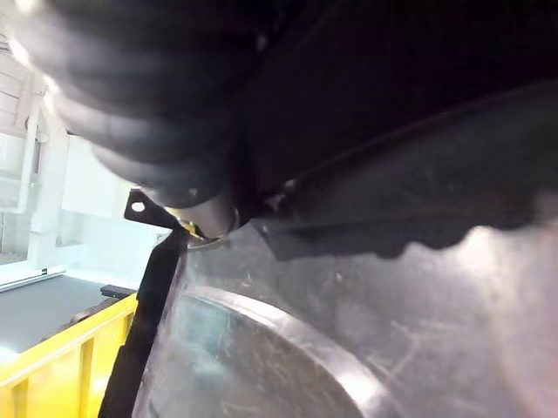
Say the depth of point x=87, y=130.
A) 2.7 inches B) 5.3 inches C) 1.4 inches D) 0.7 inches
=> A) 2.7 inches
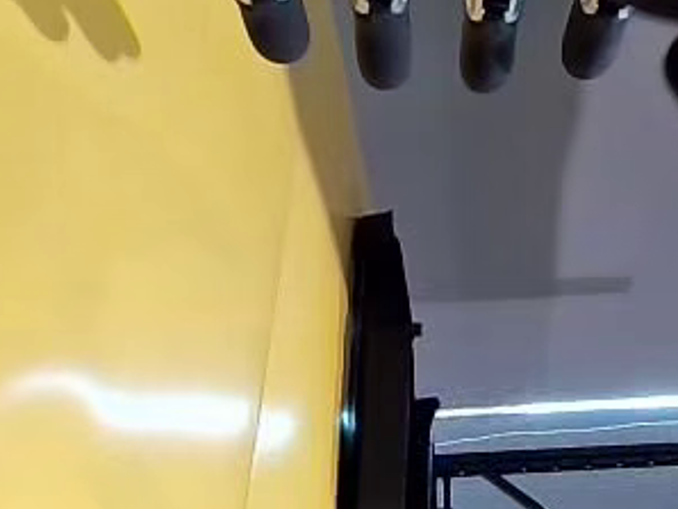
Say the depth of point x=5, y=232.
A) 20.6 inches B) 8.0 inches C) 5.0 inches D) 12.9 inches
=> C) 5.0 inches
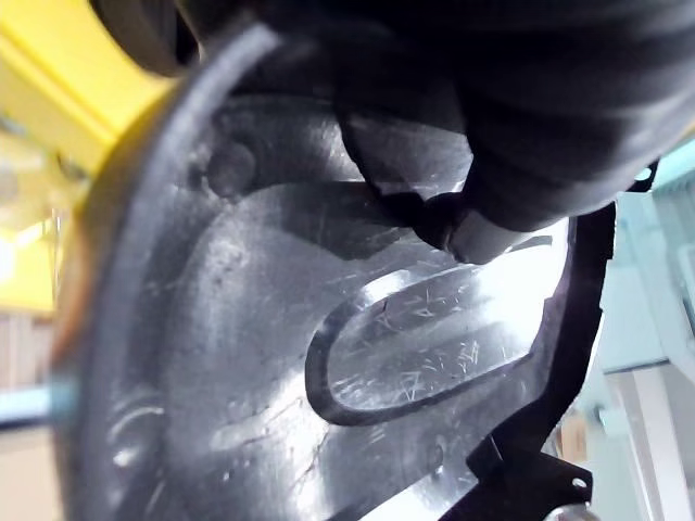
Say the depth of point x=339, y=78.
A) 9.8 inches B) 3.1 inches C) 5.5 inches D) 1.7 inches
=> B) 3.1 inches
